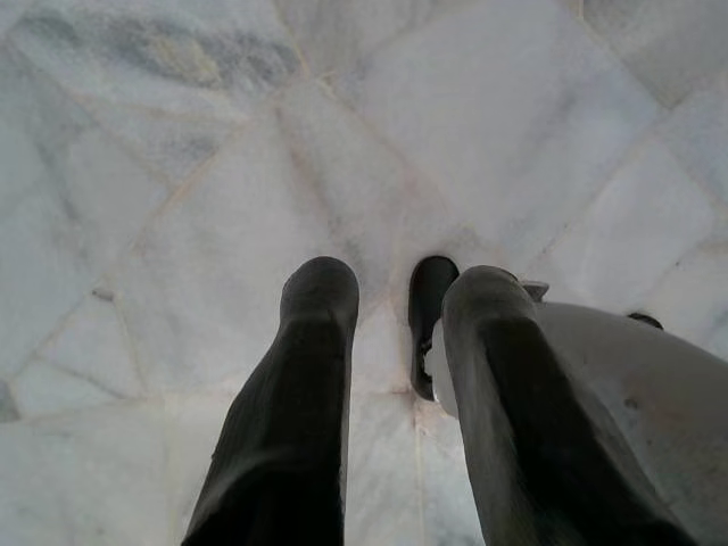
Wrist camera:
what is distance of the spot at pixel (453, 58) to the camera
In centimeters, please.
The camera is 60.3 centimeters from the spot at pixel (453, 58).

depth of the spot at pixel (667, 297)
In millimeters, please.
Maybe 620 millimeters.

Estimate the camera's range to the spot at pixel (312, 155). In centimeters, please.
Somewhere near 61.8 centimeters.

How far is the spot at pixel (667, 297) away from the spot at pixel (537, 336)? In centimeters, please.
They're about 66.8 centimeters apart.

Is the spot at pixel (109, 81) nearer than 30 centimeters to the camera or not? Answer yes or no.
No

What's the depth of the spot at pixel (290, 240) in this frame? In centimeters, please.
Estimated at 62.9 centimeters.

